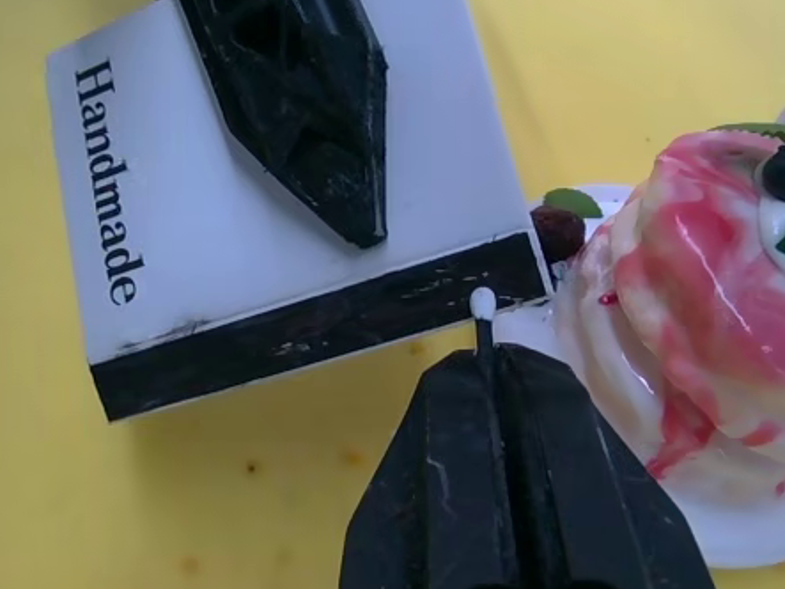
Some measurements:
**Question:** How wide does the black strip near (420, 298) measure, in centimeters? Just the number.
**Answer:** 1.1

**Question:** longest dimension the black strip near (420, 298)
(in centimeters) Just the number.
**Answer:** 8.1

